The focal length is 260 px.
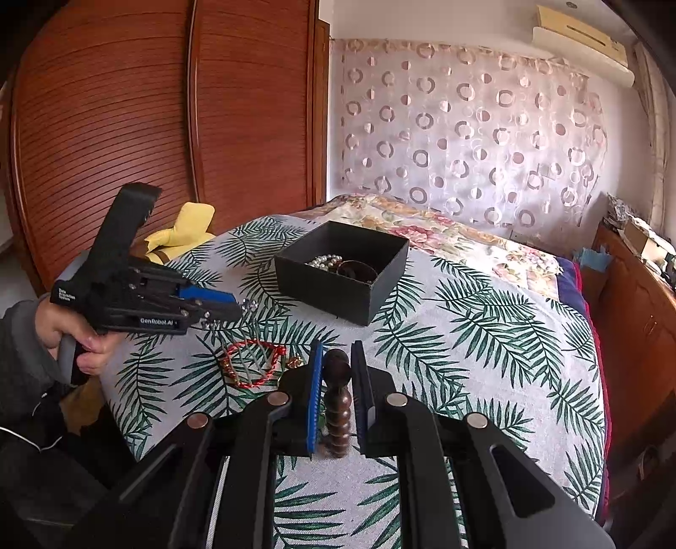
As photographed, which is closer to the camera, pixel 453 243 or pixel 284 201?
pixel 453 243

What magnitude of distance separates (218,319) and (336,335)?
12.3 cm

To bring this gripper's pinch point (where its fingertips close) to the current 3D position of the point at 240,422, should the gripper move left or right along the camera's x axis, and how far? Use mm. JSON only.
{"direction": "left", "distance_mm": 30}

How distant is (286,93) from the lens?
1.003 meters

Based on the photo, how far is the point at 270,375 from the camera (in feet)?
0.750

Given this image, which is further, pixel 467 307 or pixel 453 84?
pixel 453 84

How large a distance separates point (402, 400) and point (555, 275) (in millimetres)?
1320

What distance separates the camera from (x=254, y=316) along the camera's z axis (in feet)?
0.969

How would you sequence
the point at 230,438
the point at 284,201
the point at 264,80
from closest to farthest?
the point at 230,438
the point at 264,80
the point at 284,201

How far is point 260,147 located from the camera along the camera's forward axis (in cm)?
103.5

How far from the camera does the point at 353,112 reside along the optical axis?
1.915 meters

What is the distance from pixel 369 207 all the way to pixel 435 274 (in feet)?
3.613

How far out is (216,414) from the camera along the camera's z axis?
189mm

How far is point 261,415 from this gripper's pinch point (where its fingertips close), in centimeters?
6.4

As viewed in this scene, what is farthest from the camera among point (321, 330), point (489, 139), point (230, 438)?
point (489, 139)

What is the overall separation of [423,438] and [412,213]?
4.757 ft

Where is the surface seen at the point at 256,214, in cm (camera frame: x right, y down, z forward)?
(-38.4, -34.2, 117.7)

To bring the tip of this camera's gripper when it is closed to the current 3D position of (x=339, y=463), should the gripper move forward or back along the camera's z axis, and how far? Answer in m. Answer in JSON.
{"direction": "forward", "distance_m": 0.031}

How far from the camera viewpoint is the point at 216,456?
61mm

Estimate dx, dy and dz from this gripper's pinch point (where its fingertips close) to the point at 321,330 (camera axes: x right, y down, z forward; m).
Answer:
(-0.018, 0.013, 0.149)

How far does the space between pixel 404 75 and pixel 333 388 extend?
7.529ft

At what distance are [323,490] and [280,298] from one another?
23.3 cm

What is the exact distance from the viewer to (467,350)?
9.80 inches

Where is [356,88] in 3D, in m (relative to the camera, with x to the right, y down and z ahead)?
(0.171, -1.709, 1.777)

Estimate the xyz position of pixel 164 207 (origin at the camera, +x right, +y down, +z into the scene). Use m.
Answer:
(-0.641, -0.289, 0.785)

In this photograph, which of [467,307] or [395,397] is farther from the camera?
[467,307]

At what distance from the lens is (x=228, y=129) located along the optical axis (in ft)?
2.797
